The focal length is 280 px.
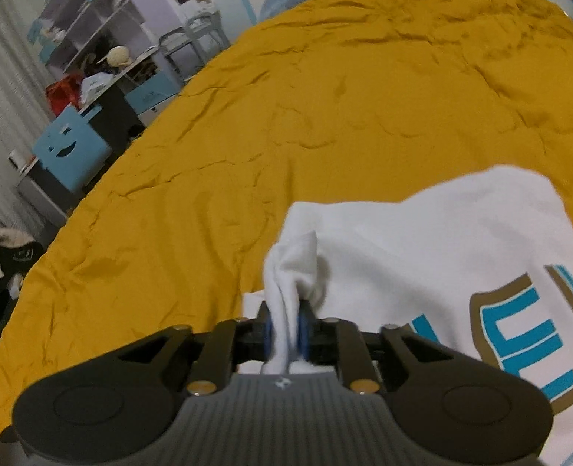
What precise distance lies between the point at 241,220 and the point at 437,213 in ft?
0.634

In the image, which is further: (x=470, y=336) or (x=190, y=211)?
(x=190, y=211)

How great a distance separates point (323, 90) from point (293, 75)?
170 mm

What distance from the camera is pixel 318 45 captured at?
661mm

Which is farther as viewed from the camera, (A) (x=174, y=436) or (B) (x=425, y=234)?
(B) (x=425, y=234)

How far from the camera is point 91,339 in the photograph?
25.7cm

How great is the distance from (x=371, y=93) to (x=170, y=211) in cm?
33.9

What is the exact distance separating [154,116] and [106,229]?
158.9 cm

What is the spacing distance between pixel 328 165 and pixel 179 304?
0.692 ft

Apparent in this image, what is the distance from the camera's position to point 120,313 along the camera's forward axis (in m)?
0.266

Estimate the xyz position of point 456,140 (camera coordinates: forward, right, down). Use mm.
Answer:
(252, 187, -103)

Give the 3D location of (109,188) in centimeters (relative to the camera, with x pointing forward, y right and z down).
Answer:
(49.4, -37.2, -9.6)

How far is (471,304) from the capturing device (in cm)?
12.5

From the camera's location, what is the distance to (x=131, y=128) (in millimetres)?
1963

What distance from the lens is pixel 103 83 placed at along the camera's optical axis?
1477 mm

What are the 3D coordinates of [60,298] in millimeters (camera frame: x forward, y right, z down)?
(337, -374, 104)

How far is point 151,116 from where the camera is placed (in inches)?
64.80

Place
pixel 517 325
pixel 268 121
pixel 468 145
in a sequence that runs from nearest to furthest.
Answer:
1. pixel 517 325
2. pixel 468 145
3. pixel 268 121

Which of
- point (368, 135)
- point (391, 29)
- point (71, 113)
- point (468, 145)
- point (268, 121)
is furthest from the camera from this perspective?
point (71, 113)

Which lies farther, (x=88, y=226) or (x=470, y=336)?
(x=88, y=226)

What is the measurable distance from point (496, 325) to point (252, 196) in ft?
0.859

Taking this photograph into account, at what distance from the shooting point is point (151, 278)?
28.1cm

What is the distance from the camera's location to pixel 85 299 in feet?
1.011
